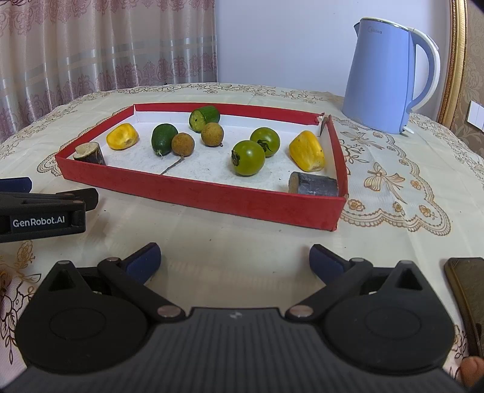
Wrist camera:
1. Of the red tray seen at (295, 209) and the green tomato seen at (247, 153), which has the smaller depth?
red tray
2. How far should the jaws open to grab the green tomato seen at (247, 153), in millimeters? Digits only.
33
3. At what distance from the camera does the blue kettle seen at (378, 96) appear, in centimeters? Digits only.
34.1
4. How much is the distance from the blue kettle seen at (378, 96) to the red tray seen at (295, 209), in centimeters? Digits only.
35.3
